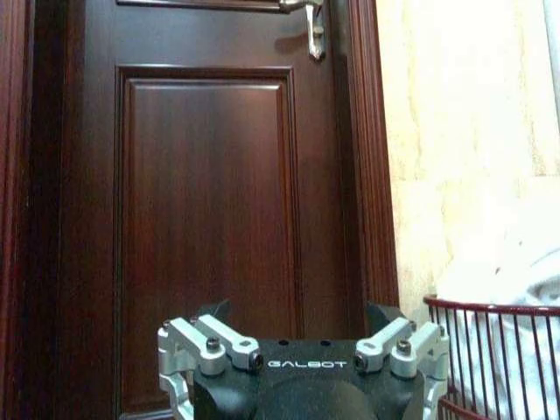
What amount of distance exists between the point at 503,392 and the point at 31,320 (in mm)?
844

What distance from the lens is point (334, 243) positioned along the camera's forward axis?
725 mm

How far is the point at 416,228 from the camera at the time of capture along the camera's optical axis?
0.651 meters

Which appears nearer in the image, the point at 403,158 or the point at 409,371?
the point at 409,371

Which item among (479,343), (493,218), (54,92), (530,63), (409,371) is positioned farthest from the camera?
(530,63)

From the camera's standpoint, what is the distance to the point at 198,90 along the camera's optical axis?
720 millimetres

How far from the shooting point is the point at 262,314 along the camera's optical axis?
688 millimetres

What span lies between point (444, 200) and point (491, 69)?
311mm

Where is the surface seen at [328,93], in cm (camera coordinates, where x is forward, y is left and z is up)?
(76.7, -11.7, 24.3)

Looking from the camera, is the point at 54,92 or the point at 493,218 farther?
the point at 493,218

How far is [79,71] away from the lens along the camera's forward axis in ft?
2.227

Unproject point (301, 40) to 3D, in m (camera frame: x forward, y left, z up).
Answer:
(0.775, -0.045, 0.353)

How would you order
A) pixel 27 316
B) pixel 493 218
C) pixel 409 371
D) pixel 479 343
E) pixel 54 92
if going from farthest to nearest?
pixel 493 218 > pixel 54 92 > pixel 27 316 > pixel 479 343 > pixel 409 371

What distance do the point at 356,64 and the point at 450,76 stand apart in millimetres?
255

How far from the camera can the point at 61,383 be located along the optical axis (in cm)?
60.3

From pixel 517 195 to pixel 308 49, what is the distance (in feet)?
1.969

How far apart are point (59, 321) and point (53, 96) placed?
373mm

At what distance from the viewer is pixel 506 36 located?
758 millimetres

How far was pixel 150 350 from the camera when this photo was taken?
0.641 meters

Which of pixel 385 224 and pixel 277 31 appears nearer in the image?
pixel 385 224

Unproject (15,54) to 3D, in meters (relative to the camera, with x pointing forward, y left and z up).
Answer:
(0.562, 0.535, 0.235)

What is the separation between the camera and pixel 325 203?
0.736 metres

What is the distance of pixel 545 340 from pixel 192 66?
31.78 inches
